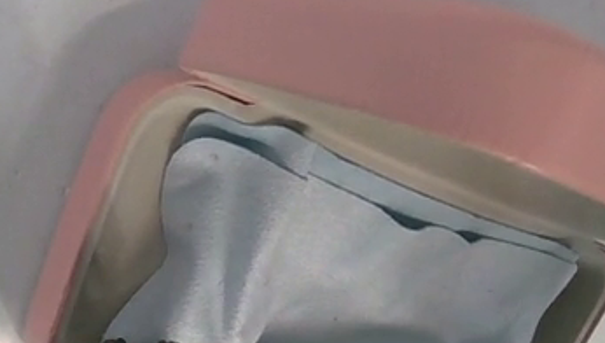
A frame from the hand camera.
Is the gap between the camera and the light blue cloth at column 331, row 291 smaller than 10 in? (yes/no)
Yes
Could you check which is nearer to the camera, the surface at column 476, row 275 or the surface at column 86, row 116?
surface at column 86, row 116
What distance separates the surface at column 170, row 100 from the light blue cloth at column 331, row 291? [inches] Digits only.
2.6
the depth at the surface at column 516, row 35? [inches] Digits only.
3.2
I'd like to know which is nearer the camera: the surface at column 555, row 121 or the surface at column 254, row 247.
surface at column 555, row 121
